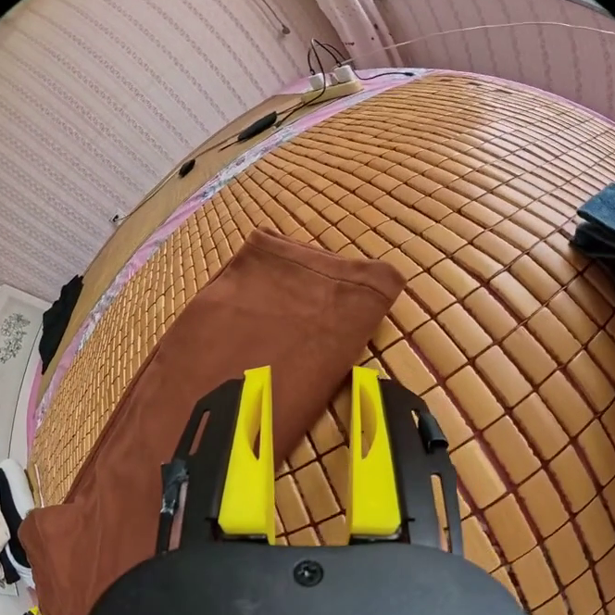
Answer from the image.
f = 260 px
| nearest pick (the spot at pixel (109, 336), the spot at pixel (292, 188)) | spot at pixel (292, 188) |
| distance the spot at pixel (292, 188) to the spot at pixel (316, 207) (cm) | 8 |
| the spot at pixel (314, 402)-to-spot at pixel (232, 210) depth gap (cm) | 26 |
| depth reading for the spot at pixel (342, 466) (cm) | 13 |
